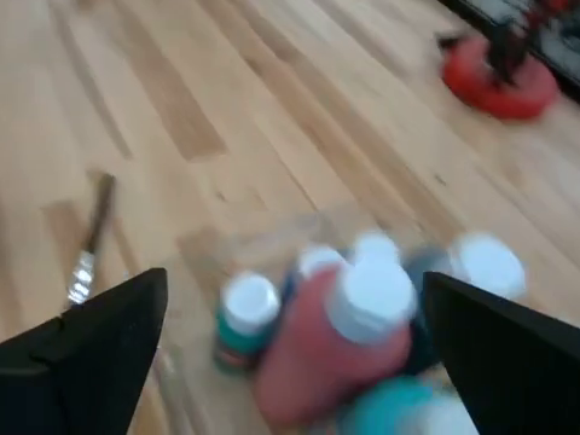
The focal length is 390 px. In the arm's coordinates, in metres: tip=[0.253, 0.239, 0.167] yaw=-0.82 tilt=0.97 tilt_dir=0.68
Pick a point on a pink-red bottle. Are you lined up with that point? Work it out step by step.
Pink-red bottle: pixel (337, 332)
Where the gripper would land, going straight down: (243, 405)
Gap right in the picture ≈ 0.023 m
Gap up in the picture ≈ 0.002 m
Picture right, in the arm's axes = (cos(yaw), sin(yaw)) = (cos(-0.82), sin(-0.82)) = (0.682, -0.731)
Picture up, in the arm's axes = (-sin(yaw), cos(yaw)) = (0.731, 0.682)
Move = gap right × picture right + gap up × picture up = 0.023 × (0.682, -0.731) + 0.002 × (0.731, 0.682) = (0.017, -0.015) m
Goal = tip + move = (0.253, 0.239) + (0.017, -0.015) = (0.270, 0.224) m
Distance to move = √(0.017² + (-0.015)²) = 0.023 m
Lined up (within 0.02 m)? 0.023 ≥ 0.02, so no
